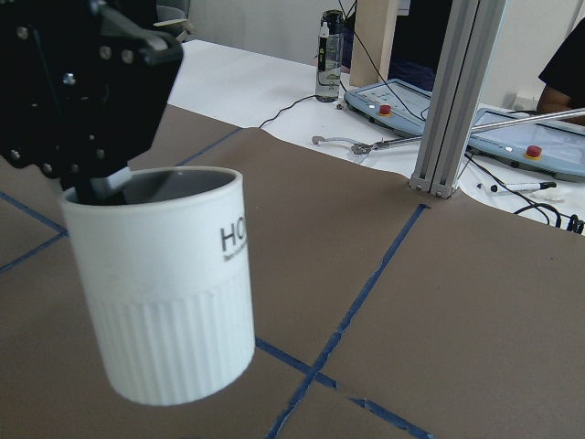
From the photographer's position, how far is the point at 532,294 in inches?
20.22

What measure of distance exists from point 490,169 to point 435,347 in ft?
2.012

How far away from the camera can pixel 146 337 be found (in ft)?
0.719

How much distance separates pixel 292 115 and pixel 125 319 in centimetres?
99.3

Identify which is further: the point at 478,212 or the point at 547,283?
the point at 478,212

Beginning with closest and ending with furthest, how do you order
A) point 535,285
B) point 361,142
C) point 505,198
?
1. point 535,285
2. point 505,198
3. point 361,142

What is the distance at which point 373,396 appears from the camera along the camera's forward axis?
15.97 inches

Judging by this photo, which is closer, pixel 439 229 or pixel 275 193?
pixel 439 229

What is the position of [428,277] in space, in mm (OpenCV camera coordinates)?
(170, 75, 534)

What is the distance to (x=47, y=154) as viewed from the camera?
22.8 centimetres

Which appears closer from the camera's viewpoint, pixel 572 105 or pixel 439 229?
pixel 439 229

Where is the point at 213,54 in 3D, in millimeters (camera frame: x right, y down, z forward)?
(-295, -602, 1555)

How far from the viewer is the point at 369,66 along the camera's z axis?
1.277 metres

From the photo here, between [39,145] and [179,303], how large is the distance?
0.376 ft

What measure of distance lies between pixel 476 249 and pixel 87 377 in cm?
49.5

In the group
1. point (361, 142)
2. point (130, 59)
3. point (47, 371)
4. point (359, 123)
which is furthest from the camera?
point (359, 123)

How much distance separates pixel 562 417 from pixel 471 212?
0.320 metres

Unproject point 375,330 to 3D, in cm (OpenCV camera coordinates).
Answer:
(9.0, 12.4, 46.6)

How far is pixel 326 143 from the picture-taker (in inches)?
40.46

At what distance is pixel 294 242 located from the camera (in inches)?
22.89

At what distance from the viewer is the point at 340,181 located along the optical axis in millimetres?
706

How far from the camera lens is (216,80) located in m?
1.351

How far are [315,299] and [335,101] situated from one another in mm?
852
